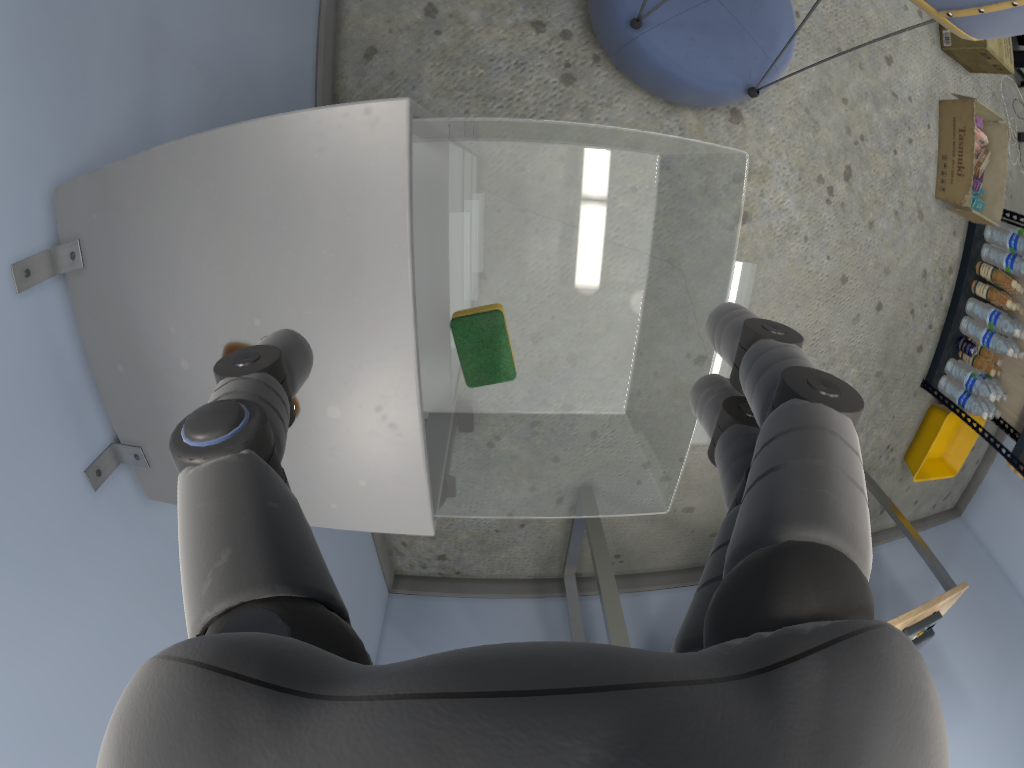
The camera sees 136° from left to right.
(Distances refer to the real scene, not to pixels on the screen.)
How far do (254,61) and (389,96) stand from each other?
17.26 inches

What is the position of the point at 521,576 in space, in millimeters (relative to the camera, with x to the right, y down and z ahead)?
(43, 862, 1801)

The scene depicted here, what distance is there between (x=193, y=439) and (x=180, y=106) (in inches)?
26.00

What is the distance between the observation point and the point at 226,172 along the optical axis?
244 millimetres

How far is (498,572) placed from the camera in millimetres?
1783

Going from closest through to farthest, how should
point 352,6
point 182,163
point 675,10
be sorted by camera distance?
point 182,163 → point 675,10 → point 352,6

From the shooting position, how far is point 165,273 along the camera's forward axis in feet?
0.904

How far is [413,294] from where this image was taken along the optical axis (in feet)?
0.985

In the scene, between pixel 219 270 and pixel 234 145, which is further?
pixel 219 270

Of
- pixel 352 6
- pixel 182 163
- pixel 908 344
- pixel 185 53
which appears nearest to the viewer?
pixel 182 163

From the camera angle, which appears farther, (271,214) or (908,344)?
(908,344)

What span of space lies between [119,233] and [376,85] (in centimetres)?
91.8

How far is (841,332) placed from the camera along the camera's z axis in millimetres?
1266

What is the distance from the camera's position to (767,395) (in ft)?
0.317

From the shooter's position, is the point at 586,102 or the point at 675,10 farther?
the point at 586,102

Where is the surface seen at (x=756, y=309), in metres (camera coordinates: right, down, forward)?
(0.790, -0.241, 1.227)

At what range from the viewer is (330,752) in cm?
2.2

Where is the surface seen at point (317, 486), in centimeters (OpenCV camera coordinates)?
(-18.9, 10.0, 38.3)

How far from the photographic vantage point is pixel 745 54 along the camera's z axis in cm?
70.3

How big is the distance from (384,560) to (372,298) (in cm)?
160.7

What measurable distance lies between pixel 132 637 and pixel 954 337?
2.696 meters

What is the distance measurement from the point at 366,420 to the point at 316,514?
14.2 centimetres

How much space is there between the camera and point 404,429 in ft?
1.156
